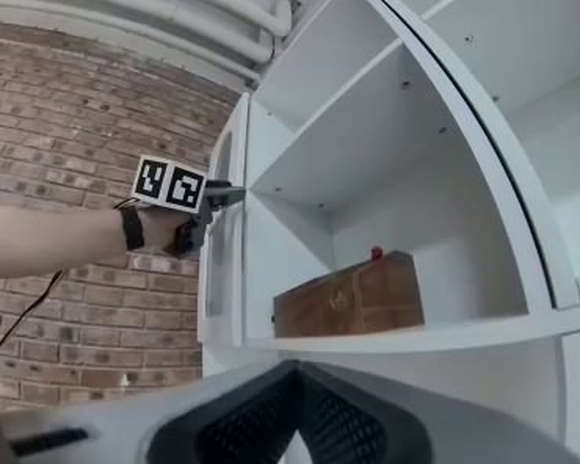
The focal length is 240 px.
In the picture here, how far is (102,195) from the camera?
67.3cm

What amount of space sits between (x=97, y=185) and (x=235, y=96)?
0.88m

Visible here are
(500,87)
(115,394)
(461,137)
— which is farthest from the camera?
(115,394)

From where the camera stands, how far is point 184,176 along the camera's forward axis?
317 millimetres

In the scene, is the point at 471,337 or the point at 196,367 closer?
the point at 471,337

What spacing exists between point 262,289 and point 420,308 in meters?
0.28

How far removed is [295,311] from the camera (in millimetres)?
348

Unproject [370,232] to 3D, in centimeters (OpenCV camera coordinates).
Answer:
(18.0, 0.1, 51.0)

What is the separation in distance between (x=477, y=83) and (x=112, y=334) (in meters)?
0.89

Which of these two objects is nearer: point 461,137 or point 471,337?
point 471,337

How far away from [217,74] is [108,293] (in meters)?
1.24

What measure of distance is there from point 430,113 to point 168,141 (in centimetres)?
93.0

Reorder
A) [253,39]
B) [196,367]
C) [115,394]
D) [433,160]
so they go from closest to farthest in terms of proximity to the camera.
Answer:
1. [433,160]
2. [115,394]
3. [196,367]
4. [253,39]

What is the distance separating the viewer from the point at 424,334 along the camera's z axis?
15.6 centimetres

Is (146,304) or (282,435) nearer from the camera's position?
(282,435)

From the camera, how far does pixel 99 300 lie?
0.57m

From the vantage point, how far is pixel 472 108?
0.15 m

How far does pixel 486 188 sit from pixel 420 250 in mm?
160

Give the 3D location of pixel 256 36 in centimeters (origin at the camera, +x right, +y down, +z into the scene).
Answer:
(-19.2, -105.7, 108.6)

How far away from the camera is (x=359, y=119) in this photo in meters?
0.34

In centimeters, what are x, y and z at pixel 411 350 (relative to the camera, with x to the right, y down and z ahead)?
(9.3, 9.1, 15.5)

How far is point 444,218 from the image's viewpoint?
1.234 ft

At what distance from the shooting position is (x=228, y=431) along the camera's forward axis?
6.0 centimetres
